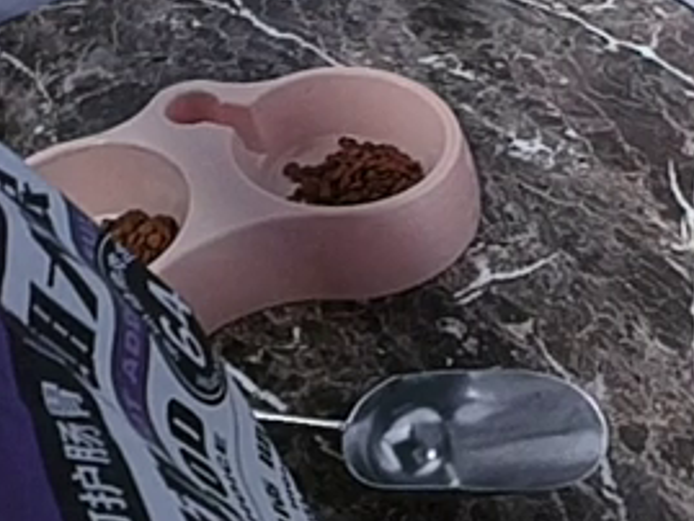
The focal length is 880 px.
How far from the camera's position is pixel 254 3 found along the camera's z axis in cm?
70.4

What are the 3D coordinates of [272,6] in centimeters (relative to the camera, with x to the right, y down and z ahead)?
(-5.8, -20.8, 70.2)

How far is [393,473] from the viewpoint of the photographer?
0.379m

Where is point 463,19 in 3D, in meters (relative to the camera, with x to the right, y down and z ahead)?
(0.093, -0.189, 0.677)

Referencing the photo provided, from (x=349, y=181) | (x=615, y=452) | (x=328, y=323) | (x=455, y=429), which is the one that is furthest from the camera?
(x=349, y=181)

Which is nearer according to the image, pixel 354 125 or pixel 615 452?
pixel 615 452

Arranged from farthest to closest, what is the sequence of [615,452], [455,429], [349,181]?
1. [349,181]
2. [615,452]
3. [455,429]

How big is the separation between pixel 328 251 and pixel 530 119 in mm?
202

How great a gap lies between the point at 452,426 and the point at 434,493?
42mm

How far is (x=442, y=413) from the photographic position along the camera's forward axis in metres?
0.380

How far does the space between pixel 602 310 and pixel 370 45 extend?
0.946ft

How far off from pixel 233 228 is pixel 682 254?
259 mm

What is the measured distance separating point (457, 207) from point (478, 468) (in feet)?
0.568

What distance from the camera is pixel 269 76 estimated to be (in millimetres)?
632

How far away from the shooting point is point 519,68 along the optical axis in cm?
62.9

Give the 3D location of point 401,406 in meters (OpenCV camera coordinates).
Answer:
(0.025, 0.065, 0.395)

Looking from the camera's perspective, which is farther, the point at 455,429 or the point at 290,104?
the point at 290,104

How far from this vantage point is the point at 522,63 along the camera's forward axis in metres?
0.632

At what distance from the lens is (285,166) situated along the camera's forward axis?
1.778ft

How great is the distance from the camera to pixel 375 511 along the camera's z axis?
15.42 inches

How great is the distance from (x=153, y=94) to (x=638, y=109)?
1.128 feet

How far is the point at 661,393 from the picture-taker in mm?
431
